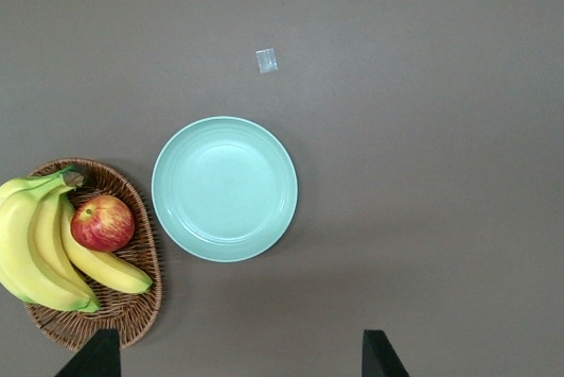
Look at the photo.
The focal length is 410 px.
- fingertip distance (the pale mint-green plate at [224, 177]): 41 centimeters
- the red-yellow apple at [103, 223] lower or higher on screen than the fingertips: higher
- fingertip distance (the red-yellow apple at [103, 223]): 41 centimeters
